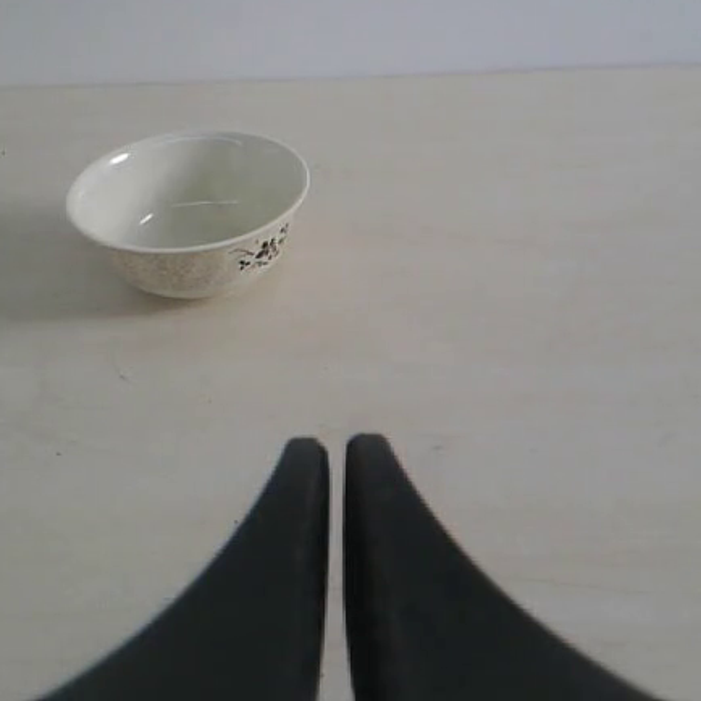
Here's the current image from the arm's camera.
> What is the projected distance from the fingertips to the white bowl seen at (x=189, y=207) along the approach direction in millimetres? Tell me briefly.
Approx. 358 mm.
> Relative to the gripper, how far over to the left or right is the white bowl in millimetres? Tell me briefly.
Roughly 85 mm to the left for the white bowl.
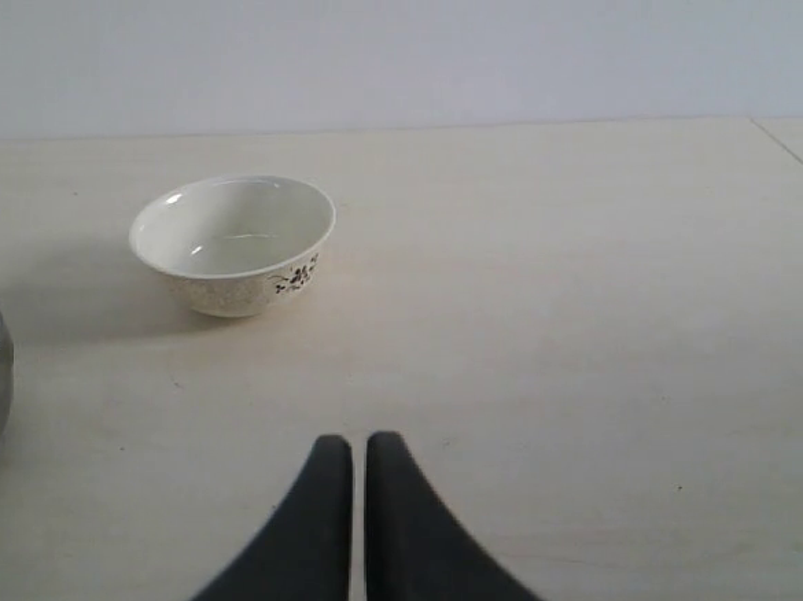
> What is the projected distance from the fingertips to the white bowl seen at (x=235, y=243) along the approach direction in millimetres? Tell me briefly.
Approx. 357 mm.
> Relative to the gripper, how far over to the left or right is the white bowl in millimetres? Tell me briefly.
Roughly 84 mm to the left for the white bowl.
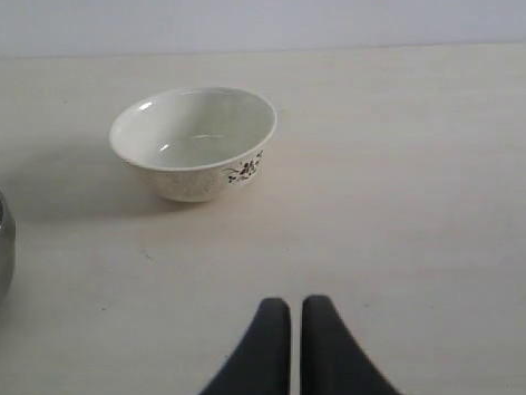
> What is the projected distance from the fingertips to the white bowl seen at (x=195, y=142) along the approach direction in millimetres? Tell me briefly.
Approx. 357 mm.
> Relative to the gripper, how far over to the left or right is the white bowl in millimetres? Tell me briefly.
Roughly 84 mm to the left for the white bowl.
